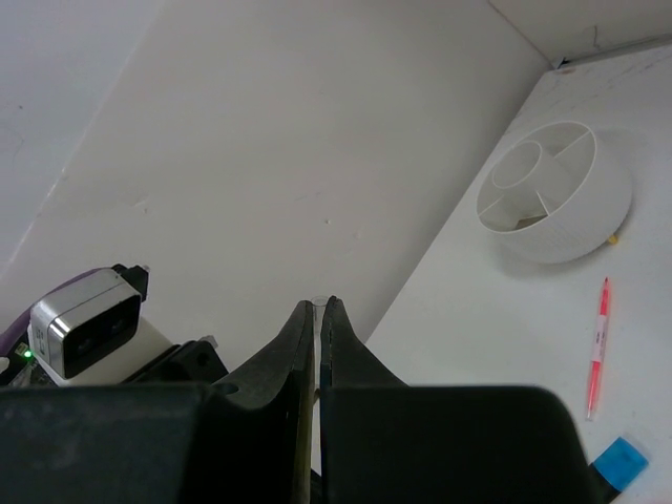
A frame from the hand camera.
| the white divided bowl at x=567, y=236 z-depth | 42cm. |
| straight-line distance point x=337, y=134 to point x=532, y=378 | 46cm. |
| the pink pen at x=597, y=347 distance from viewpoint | 40cm. |
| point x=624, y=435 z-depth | 34cm. |
